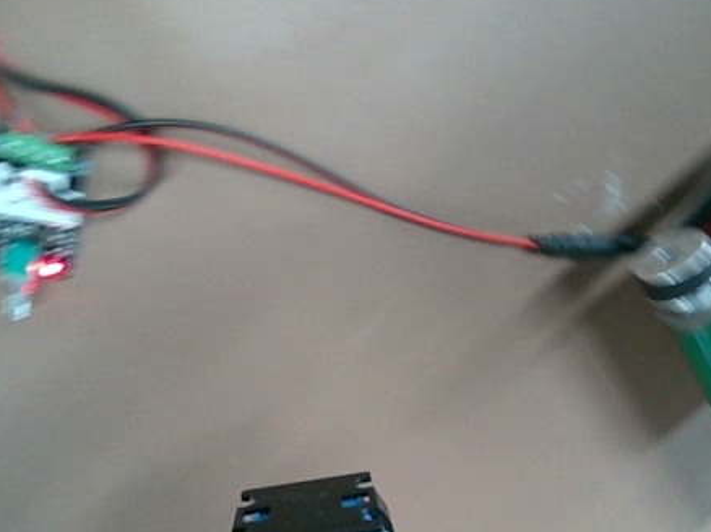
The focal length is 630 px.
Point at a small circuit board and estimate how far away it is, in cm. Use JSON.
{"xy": [21, 234], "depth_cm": 22.2}
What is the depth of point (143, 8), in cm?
21.4
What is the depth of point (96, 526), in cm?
27.2
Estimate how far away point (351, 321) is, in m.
0.270
